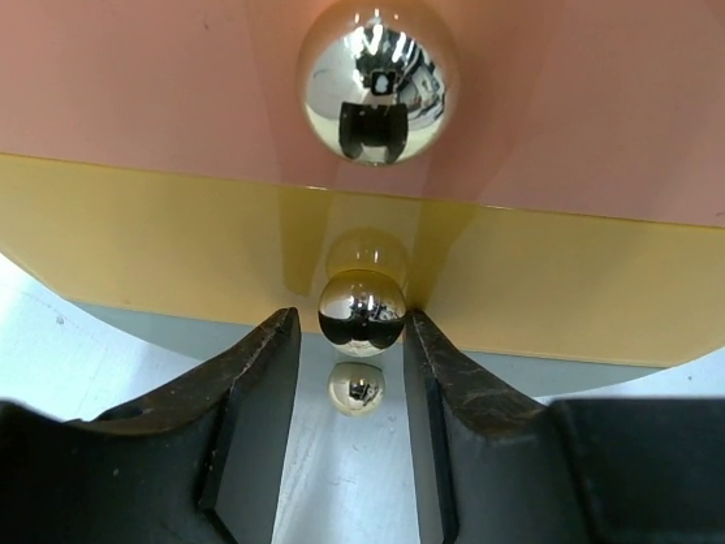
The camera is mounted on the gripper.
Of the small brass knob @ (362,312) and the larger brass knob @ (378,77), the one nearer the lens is the larger brass knob.
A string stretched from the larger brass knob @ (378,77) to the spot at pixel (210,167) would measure 51 mm.
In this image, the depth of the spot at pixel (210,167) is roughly 105 mm.
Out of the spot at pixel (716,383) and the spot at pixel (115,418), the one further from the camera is the spot at pixel (716,383).
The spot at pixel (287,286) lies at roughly 142 mm from the camera.
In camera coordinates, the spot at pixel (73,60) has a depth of 89 mm.
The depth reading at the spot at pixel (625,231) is 109 mm.
